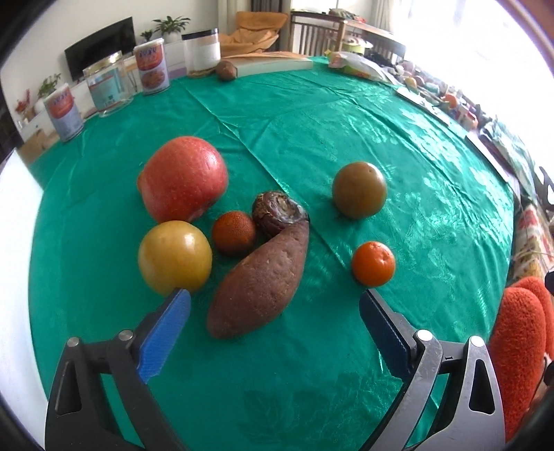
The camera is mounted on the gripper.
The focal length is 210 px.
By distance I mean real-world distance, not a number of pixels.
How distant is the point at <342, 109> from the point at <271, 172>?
20.1 cm
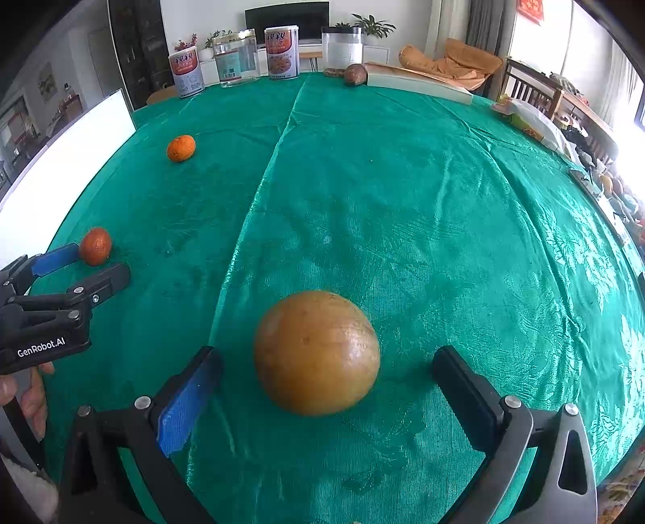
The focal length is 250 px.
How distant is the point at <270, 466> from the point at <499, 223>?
21.7 cm
